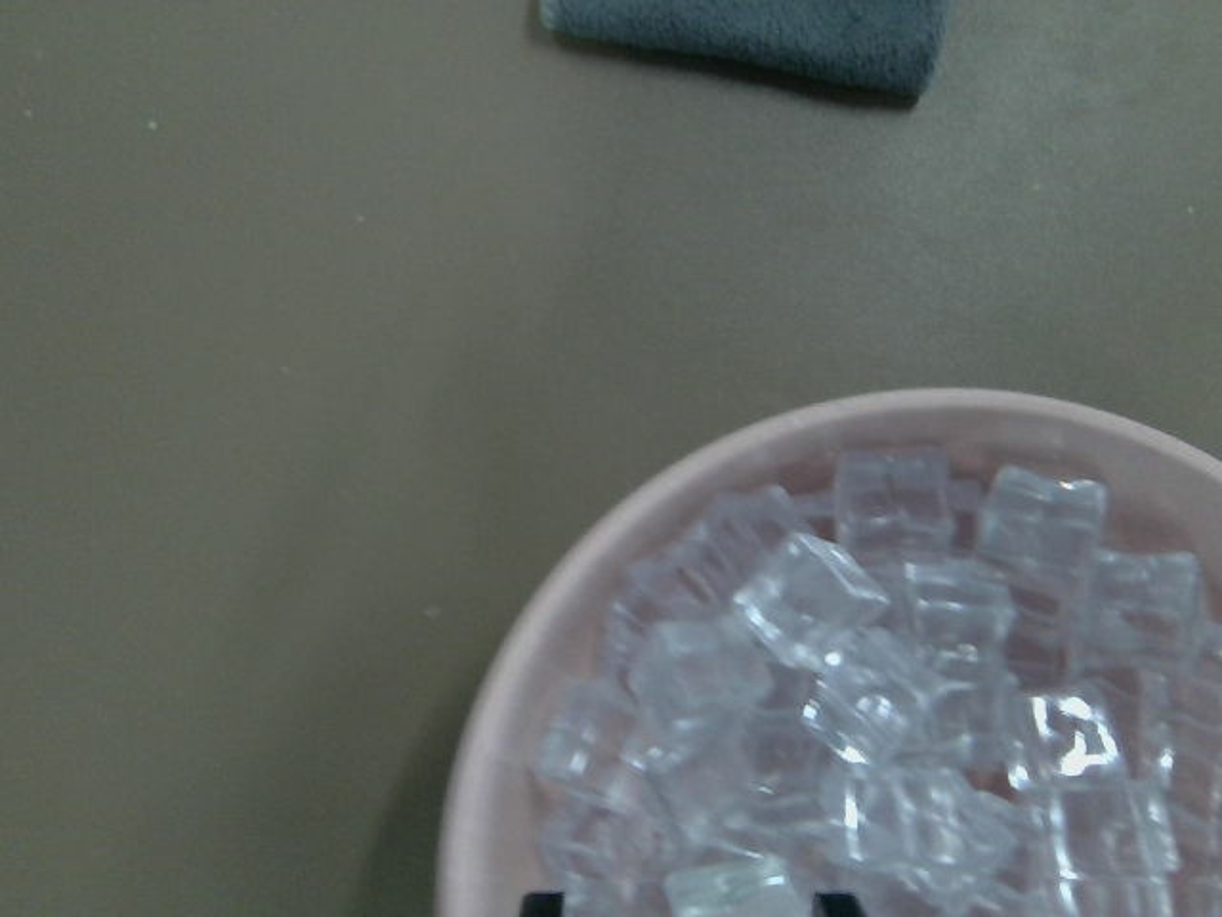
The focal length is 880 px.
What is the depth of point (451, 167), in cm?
28.0
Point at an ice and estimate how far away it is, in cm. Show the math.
Pixel: (808, 593)
Opposite edges: (765, 645), (851, 558)
Size in pixels = √((851 - 765)² + (645 - 558)²) = 122 px
Physical size ≈ 2.8 cm
Distance from the camera = focal length · physical size / size in pixels = 880 · 2.8 / 122 = 20.2 cm
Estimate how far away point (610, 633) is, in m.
0.20
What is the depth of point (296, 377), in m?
0.28
